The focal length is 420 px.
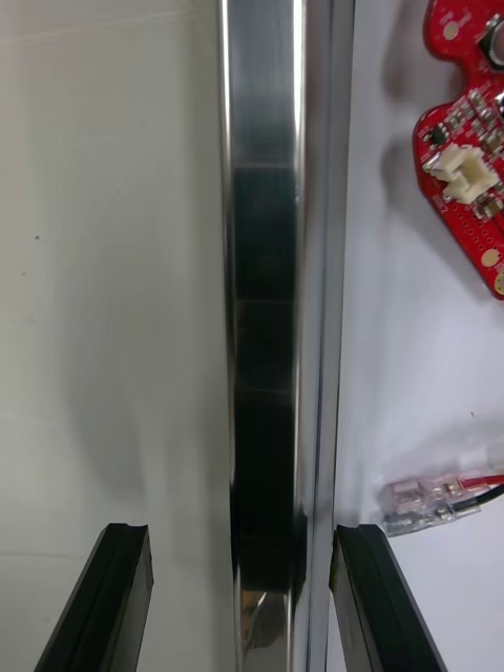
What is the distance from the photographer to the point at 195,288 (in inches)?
3.60

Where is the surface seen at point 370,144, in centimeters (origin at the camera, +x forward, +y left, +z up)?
(7.9, -2.4, 3.7)

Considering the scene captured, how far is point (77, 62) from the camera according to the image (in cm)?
7.9

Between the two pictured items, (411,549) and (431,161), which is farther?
(411,549)

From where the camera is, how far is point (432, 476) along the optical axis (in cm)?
10.1

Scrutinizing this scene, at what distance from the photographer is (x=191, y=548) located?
0.115 metres

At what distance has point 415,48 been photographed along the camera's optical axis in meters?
0.074

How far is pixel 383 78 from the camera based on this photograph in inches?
2.97

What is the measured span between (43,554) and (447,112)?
0.477 feet

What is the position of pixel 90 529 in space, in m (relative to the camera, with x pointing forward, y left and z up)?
(0.115, 0.043, -0.054)

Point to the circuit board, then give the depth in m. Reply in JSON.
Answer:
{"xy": [468, 158], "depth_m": 0.065}

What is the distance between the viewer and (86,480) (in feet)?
0.360

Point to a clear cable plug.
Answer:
(429,494)

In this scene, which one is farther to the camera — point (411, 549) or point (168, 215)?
point (411, 549)

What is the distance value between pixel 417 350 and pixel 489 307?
0.68 inches

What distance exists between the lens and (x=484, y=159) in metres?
0.071

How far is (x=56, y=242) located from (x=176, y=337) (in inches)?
1.32

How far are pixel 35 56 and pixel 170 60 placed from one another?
0.087 feet

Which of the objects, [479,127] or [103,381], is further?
[103,381]
